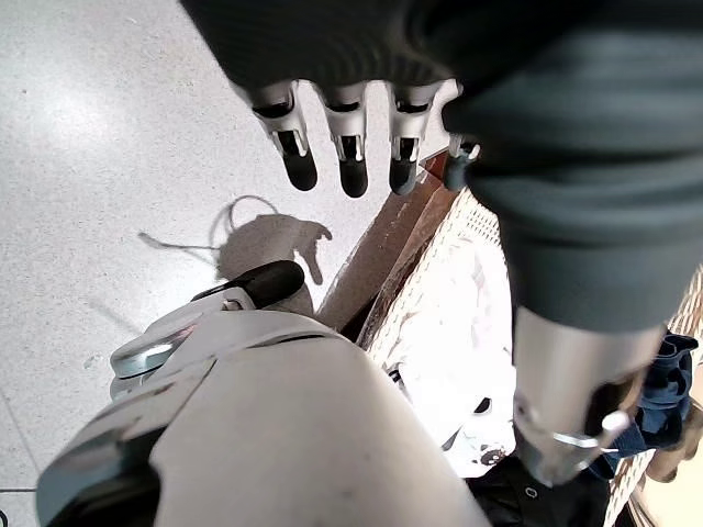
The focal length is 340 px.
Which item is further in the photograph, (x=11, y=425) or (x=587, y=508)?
(x=11, y=425)

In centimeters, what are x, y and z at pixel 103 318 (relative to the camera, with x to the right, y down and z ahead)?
(-40.2, 5.6, 54.4)

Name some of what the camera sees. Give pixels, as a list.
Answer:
- white clothes (450, 328)

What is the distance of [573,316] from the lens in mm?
72

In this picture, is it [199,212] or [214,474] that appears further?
[199,212]

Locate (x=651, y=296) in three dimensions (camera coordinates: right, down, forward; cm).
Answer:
(5.5, 0.3, 6.5)

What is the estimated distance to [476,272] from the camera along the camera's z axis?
370 millimetres

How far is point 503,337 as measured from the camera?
1.230 ft

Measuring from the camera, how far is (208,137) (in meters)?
0.558

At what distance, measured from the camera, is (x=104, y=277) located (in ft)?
1.773

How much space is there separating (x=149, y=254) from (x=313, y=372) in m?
0.556

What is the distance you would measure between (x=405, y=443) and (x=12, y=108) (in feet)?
2.392

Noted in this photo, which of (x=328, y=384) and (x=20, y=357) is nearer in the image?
(x=328, y=384)

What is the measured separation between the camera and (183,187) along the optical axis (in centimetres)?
55.6

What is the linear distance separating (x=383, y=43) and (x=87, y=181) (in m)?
0.634

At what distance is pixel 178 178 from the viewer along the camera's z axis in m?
0.553

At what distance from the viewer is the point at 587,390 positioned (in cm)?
8.7

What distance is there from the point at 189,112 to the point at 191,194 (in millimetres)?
129
